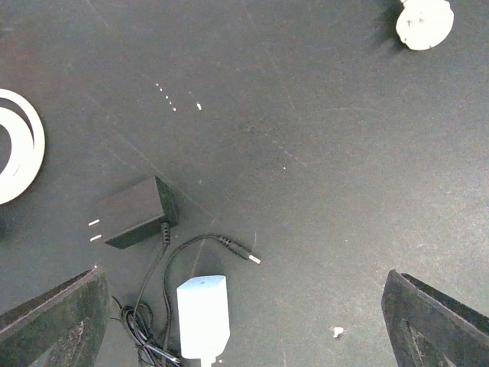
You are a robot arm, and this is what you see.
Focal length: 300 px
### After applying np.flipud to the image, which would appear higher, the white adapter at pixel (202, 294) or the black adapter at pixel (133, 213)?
the white adapter

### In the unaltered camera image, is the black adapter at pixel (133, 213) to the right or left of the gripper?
left

